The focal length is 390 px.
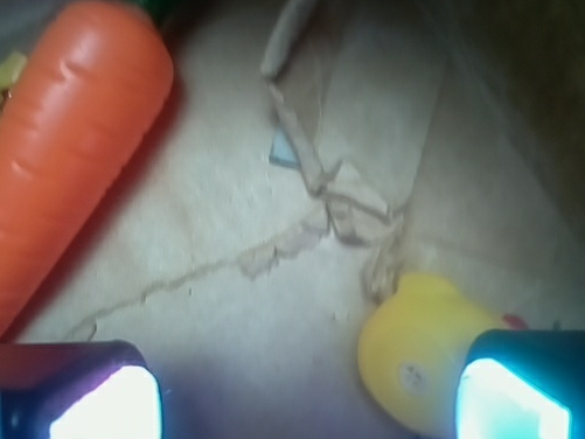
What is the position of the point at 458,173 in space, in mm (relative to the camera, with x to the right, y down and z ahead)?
(44, -12, 102)

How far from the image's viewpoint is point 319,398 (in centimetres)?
8.9

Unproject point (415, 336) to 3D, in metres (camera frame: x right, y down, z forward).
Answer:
(0.027, 0.026, 0.084)

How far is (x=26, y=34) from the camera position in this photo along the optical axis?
0.338 ft

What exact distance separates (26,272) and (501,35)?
130 millimetres

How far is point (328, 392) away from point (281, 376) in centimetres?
1.2

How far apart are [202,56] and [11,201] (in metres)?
0.062

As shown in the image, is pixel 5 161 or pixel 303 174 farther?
pixel 303 174

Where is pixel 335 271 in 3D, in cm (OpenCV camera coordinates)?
(1.1, 1.3, 9.7)

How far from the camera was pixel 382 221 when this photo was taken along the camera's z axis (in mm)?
99

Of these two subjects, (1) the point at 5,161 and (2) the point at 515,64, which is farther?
(2) the point at 515,64

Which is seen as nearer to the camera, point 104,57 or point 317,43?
point 104,57

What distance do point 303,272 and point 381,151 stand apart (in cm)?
3.8

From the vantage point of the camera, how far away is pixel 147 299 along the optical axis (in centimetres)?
9.3

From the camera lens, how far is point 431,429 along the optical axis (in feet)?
0.269

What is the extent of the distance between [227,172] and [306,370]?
0.054m

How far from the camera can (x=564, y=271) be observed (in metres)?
0.096

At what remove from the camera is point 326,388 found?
9.0 cm

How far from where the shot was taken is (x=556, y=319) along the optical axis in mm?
93

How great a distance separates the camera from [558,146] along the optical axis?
0.098 m

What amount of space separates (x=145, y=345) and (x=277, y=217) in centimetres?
4.5
